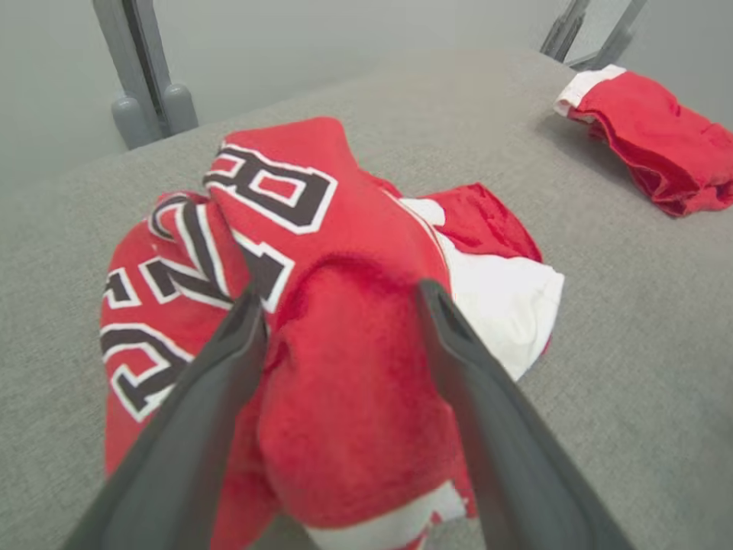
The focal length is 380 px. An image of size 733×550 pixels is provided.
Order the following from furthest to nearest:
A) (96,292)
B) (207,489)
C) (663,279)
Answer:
(663,279) → (96,292) → (207,489)

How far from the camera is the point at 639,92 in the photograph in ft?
1.061

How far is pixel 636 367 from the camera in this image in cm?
22.1

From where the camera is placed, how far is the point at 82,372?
0.168m

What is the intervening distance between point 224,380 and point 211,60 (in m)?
0.555

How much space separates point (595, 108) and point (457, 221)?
0.570 ft

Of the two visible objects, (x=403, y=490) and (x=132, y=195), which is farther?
(x=132, y=195)

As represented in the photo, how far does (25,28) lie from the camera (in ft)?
1.122

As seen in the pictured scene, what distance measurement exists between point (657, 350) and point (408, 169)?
200 millimetres

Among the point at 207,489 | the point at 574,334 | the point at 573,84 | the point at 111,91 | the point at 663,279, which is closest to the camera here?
the point at 207,489

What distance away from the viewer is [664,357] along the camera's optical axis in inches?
9.01

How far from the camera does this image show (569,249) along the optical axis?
0.850 ft

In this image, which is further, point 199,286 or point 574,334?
point 574,334

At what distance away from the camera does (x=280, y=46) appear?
0.539 metres

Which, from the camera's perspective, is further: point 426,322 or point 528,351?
point 528,351

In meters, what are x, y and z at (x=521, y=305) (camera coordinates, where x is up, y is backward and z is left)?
(-0.016, -0.198, -0.080)

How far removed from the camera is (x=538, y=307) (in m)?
0.203

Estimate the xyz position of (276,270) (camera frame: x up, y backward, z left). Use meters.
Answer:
(0.001, -0.091, 0.022)

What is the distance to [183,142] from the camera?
0.278m

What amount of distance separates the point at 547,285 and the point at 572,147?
0.190 meters

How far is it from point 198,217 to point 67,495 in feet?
0.439

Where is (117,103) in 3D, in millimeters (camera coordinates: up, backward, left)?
(219, -449, 317)
